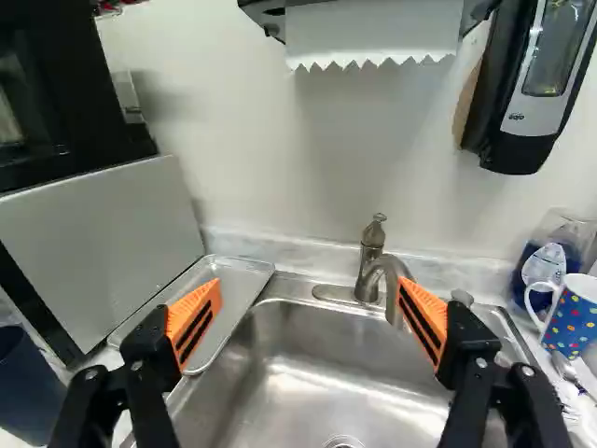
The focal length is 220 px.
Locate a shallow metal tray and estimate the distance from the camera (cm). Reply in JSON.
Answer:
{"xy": [234, 278], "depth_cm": 61.6}

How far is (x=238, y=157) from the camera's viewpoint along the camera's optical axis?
572mm

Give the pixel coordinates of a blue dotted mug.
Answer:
(572, 322)

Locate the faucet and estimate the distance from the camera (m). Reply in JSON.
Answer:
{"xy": [371, 266], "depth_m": 0.425}

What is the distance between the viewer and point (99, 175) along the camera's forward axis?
0.388 meters

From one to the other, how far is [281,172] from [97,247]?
39.6cm

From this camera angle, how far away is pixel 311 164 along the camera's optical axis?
531 mm

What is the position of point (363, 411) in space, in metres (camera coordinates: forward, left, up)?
(0.511, -0.131, -0.405)

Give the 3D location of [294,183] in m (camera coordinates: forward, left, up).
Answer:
(0.565, 0.032, 0.131)

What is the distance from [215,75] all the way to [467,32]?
1.603 ft

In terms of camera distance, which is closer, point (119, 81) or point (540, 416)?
point (540, 416)

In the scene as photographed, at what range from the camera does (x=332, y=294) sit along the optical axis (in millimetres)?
549

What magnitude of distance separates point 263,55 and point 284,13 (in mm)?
215

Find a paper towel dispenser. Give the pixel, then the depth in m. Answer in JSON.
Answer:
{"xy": [481, 11], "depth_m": 0.249}

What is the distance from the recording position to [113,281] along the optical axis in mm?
431

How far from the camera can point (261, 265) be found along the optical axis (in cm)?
63.7

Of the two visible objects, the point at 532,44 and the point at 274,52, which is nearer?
the point at 532,44

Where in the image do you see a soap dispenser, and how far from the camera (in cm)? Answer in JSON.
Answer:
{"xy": [532, 84], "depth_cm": 29.7}

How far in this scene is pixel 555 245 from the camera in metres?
0.405

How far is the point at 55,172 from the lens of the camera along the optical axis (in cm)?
34.8

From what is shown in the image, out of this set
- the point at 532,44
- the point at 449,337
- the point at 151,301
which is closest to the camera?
the point at 449,337

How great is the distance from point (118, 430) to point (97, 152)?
18.30 inches

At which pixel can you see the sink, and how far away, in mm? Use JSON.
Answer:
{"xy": [308, 373], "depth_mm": 574}
